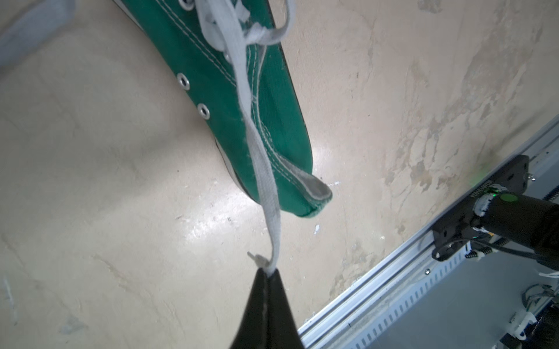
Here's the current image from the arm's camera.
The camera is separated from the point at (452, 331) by 377 mm.
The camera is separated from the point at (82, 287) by 153 mm.
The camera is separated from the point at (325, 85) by 175 mm.
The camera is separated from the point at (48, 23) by 111 mm.
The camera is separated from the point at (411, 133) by 225 mm.
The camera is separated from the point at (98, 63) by 123 mm.
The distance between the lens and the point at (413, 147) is 231 mm.
